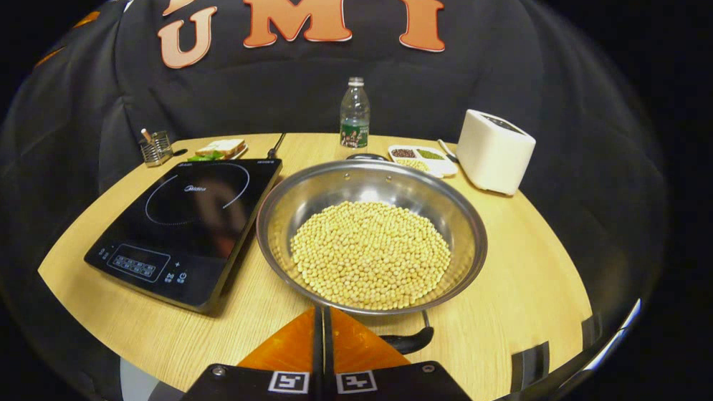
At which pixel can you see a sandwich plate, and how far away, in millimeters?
(219,149), 475 millimeters

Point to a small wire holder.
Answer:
(155, 149)

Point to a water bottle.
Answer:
(354, 114)

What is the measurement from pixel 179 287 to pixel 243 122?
2.427 feet

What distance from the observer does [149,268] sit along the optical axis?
0.539ft

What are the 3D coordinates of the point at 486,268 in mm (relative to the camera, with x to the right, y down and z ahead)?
(187, 104, 274)

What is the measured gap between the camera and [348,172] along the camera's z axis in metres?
0.34

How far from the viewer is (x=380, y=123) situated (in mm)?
785

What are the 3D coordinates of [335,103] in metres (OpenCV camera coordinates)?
(-0.062, -0.377, 0.721)

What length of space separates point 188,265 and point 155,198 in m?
0.20

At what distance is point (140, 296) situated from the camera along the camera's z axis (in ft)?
0.53

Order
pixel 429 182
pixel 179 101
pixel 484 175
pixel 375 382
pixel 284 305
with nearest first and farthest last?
pixel 375 382, pixel 284 305, pixel 429 182, pixel 484 175, pixel 179 101

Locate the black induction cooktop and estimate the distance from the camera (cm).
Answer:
(187, 221), 23.9 cm

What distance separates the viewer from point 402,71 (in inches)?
25.98

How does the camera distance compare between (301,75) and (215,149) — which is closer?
(215,149)

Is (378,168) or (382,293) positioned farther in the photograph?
(378,168)

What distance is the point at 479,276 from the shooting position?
0.26 m

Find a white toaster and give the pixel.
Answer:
(494, 151)

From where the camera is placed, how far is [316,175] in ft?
1.05

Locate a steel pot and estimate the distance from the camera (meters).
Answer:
(372, 187), 0.352 meters

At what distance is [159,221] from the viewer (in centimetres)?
22.9

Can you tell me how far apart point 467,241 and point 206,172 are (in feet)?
1.43

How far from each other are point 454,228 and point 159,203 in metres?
0.44
